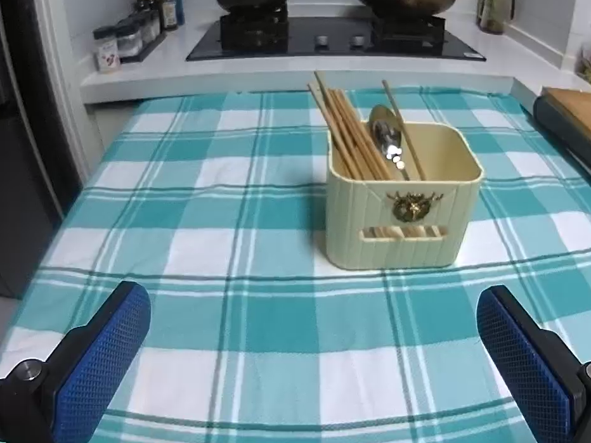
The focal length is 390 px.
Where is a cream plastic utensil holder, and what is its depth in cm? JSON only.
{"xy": [358, 206], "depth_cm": 38.1}
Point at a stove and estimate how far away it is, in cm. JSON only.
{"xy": [259, 35], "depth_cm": 97.5}
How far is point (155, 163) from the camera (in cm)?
61.2
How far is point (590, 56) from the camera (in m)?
0.800
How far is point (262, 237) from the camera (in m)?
0.476
